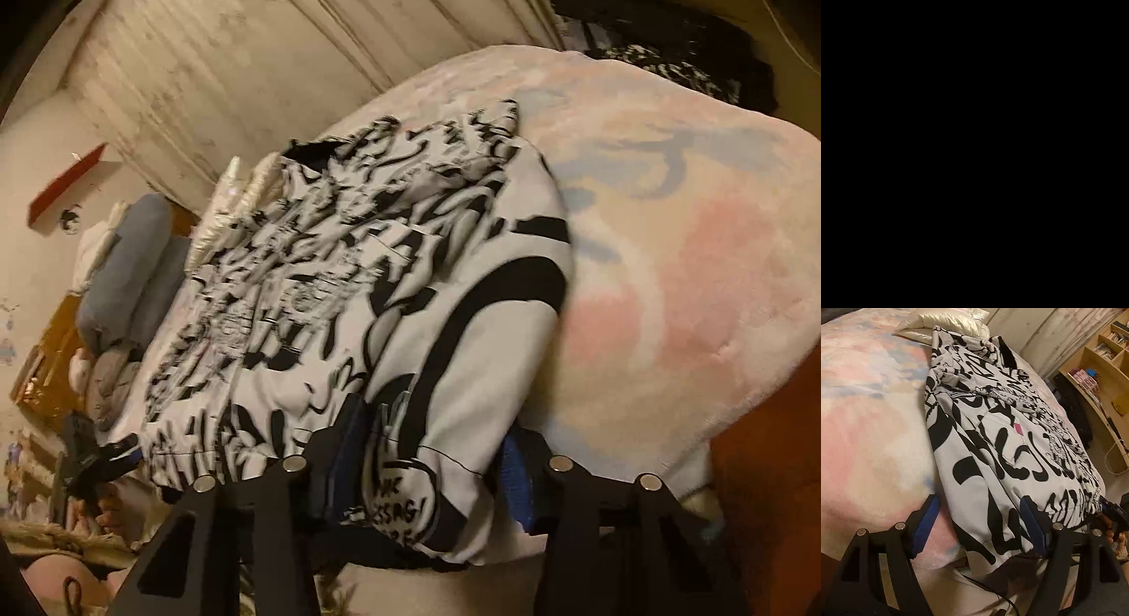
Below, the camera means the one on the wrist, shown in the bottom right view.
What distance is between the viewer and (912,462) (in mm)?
133

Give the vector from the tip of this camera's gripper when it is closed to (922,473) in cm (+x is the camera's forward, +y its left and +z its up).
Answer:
(0.2, 5.6, 2.1)

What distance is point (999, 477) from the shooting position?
0.15 metres

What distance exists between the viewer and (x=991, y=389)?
0.941 ft

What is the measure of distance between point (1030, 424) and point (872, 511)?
31.9 cm

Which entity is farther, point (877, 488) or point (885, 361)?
point (885, 361)

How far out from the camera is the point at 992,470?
150 mm

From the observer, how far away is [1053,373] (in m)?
1.49

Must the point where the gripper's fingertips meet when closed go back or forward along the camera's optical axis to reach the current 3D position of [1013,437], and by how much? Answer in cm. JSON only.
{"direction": "forward", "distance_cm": 10.1}

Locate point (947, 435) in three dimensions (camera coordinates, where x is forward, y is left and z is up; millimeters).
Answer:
(142, 28, 26)

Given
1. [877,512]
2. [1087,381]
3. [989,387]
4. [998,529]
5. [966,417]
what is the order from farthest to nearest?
1. [1087,381]
2. [989,387]
3. [966,417]
4. [998,529]
5. [877,512]

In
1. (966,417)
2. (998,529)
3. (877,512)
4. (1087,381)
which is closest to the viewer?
(877,512)

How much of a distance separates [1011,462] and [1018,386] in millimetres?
416

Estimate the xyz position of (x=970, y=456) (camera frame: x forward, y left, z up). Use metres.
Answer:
(0.138, 0.004, 0.005)

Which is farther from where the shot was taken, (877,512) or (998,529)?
(998,529)

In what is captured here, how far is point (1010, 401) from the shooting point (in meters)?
0.33

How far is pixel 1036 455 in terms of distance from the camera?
241mm

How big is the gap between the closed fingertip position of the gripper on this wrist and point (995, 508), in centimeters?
1.9

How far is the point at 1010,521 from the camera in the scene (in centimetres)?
13.6

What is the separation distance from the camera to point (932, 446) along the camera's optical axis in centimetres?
13.9

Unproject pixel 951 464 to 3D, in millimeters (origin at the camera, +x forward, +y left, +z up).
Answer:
(131, 21, -2)

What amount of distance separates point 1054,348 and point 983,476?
6.666 ft

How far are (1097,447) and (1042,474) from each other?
151.6 centimetres

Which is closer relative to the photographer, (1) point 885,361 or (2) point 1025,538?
(2) point 1025,538

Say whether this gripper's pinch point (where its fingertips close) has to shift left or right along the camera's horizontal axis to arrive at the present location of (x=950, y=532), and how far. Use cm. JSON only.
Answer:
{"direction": "left", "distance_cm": 2.8}

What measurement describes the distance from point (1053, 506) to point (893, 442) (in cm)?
22.7

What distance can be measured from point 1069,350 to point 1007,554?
2.19 metres
